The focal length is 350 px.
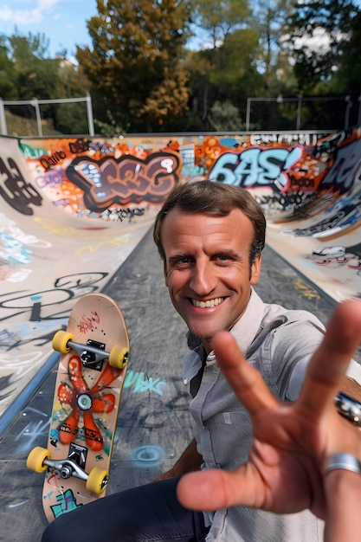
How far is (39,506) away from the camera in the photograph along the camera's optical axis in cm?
211

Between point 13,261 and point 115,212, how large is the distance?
22.8ft

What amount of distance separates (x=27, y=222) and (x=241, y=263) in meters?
10.1

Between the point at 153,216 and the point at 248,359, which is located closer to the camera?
the point at 248,359

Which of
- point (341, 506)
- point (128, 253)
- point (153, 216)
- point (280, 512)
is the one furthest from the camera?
point (153, 216)

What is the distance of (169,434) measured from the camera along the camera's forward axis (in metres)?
2.60

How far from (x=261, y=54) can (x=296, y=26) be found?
12.1ft

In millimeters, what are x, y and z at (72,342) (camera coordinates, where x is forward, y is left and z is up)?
(2260, 693, -457)

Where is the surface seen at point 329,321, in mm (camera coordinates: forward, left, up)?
(695, -293, -100)

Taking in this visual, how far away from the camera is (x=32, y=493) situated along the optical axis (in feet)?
7.14

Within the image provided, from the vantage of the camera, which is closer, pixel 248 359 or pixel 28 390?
pixel 248 359

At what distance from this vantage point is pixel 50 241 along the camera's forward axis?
9.02 m

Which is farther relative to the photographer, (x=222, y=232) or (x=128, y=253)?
(x=128, y=253)

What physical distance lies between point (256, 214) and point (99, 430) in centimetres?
154

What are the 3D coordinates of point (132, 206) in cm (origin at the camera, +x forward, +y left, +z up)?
(1423, 192, 260)

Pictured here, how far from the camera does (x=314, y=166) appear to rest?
14.9 metres

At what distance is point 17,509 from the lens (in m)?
2.07

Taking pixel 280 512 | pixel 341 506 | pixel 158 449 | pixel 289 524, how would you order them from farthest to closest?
1. pixel 158 449
2. pixel 289 524
3. pixel 280 512
4. pixel 341 506

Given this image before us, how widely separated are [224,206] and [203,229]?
0.41ft

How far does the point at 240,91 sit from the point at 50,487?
31377mm

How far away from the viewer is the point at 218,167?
15414 millimetres

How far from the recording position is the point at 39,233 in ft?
31.5

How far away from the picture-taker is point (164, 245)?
152cm
